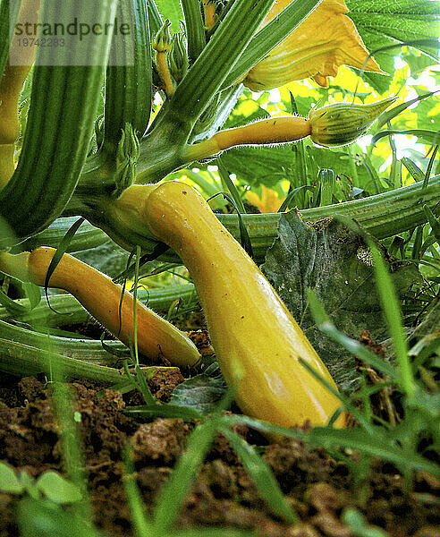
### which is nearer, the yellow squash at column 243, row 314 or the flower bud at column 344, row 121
the yellow squash

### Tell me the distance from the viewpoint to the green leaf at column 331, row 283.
~62 cm

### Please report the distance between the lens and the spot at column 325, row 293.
~62 cm

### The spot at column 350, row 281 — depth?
~62 cm

